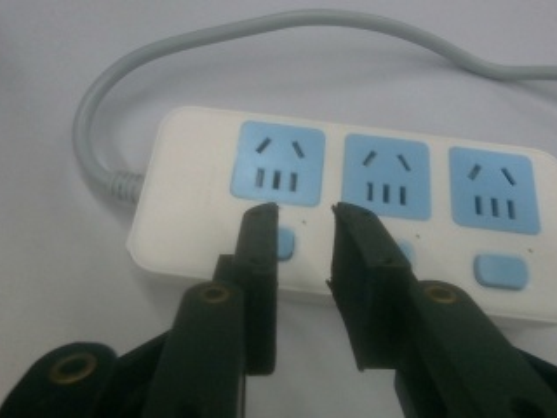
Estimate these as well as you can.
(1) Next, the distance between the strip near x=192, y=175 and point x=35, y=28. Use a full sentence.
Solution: The distance of the strip near x=192, y=175 from point x=35, y=28 is about 5.7 inches.
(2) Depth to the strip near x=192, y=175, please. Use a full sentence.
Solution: The strip near x=192, y=175 has a depth from the camera of 5.8 inches.
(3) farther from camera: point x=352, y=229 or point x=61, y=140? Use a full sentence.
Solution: Comparing point x=352, y=229 with point x=61, y=140, the object at greater depth is point x=61, y=140.
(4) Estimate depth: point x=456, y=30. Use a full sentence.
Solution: The distance from the camera to point x=456, y=30 is 8.7 inches.
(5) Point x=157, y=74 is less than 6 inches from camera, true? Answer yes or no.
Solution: no
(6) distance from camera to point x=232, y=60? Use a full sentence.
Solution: The z-distance from the camera to point x=232, y=60 is 8.1 inches.
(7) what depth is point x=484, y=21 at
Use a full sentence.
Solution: Relative to the camera, point x=484, y=21 sits at a depth of 8.9 inches.
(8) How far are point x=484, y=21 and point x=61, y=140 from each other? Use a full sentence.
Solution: The vector from point x=484, y=21 to point x=61, y=140 has a length of 9.7 inches.
